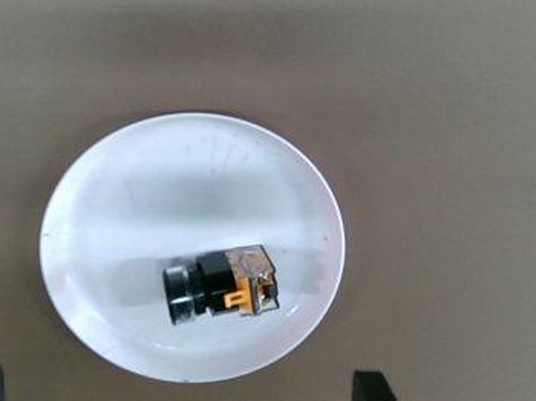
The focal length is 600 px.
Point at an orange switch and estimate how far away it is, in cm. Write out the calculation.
Location: (222, 283)
Endpoints: (166, 293), (275, 277)
Size in pixels = √((275 − 166)² + (293 − 277)²) = 110 px
Physical size ≈ 6.6 cm
Distance from the camera = focal length × physical size / size in pixels = 600 × 6.6 / 110 = 36.0 cm
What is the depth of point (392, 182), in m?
0.372
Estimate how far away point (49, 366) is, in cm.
40.8
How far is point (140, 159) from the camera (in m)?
0.357
